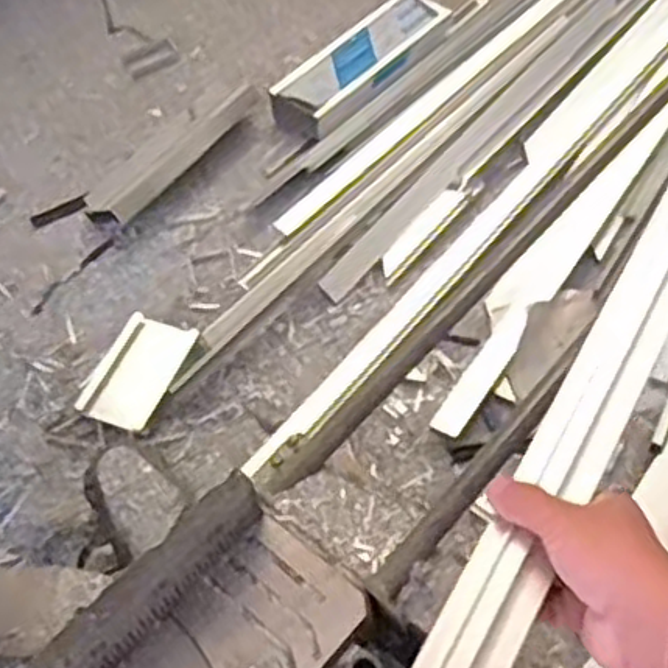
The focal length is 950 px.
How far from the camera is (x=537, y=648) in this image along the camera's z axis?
744 millimetres

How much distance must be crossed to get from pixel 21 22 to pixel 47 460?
2.173 ft

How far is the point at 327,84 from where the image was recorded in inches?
41.69

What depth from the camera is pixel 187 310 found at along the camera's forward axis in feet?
3.109

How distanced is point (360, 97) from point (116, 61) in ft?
1.064

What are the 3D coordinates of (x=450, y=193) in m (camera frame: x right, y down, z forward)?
(0.124, -0.148, 0.997)

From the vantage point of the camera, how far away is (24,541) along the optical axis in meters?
0.813

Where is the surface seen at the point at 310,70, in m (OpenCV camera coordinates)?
(-0.026, -0.295, 1.065)

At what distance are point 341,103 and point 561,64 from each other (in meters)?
0.261

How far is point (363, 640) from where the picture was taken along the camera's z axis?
0.644 m

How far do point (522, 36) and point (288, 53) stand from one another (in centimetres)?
28.6

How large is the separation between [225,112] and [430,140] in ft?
0.765

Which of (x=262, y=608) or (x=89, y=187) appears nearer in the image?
(x=262, y=608)

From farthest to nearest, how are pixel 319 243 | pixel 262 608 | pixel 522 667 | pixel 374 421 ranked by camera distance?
pixel 319 243, pixel 374 421, pixel 522 667, pixel 262 608

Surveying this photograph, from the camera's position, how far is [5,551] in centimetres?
81.1

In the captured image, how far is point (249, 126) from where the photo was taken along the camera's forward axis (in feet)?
3.578

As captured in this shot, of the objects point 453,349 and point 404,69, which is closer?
point 453,349

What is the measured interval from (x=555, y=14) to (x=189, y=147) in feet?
1.537

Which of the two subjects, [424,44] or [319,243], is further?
[424,44]

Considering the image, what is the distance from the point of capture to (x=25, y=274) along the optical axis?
0.997 metres

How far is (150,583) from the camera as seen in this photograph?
614 millimetres

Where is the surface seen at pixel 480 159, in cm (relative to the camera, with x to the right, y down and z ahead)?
(15.9, -19.0, 102.3)

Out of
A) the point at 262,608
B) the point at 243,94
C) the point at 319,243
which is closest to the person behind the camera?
the point at 262,608
